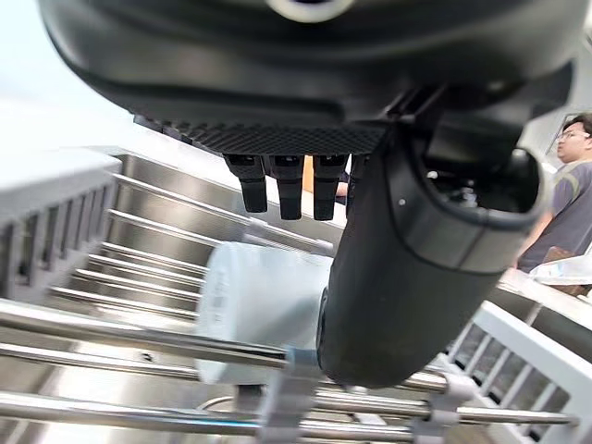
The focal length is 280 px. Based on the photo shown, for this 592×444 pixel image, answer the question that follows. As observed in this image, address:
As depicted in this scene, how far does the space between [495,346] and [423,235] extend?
0.842ft

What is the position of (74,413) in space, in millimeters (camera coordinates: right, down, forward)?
(-58, 45, 66)

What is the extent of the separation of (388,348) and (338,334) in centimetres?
1.3

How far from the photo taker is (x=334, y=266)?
7.7 centimetres

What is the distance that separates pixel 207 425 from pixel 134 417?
2.0cm

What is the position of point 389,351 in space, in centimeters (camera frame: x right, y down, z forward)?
(1.9, 2.8, 6.6)

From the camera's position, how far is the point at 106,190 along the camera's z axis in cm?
20.7

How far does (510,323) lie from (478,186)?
25.3 cm

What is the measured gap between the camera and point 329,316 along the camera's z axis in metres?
0.08

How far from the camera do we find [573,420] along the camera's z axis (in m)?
0.17

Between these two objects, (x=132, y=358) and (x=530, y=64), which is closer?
(x=530, y=64)

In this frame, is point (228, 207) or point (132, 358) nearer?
point (132, 358)

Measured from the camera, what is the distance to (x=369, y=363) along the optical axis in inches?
2.76

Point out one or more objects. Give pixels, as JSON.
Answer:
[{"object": "pale cylindrical cup", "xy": [254, 310]}]

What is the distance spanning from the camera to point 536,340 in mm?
218

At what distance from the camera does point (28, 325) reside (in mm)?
61

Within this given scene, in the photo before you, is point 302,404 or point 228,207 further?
point 228,207

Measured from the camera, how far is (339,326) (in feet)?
0.24
